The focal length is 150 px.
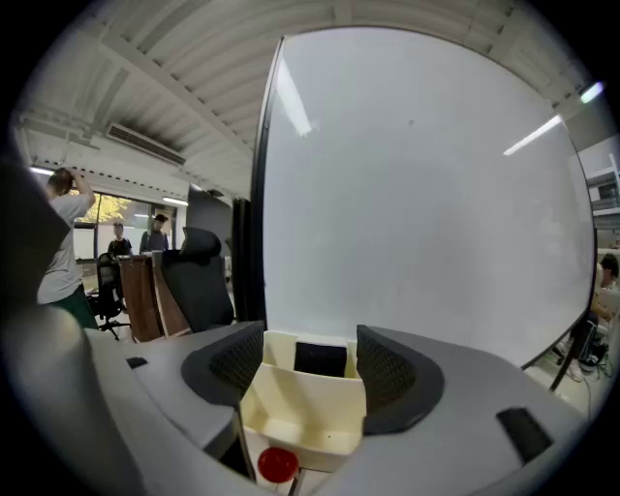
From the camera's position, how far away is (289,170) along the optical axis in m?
0.163

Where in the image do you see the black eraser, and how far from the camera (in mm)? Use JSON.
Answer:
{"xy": [322, 357], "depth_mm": 125}

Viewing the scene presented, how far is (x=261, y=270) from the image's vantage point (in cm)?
16.6

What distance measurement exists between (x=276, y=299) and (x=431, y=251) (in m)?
0.179

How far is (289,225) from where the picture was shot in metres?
0.161

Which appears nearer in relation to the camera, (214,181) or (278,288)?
(278,288)

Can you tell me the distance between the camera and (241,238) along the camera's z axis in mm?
165

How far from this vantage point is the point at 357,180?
146 millimetres

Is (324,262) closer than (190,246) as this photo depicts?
Yes

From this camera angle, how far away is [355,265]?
0.146 m

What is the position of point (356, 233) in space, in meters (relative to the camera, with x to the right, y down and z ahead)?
(0.047, -0.014, 0.146)

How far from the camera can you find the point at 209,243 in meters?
0.844

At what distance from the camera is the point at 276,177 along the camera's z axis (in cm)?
16.6

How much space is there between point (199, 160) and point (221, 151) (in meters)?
0.781

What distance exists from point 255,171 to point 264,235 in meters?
0.086

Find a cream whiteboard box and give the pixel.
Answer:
(307, 412)

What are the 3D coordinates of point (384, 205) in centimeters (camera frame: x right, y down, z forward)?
(7.6, -4.4, 14.0)

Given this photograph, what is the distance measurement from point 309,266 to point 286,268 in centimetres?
2.7
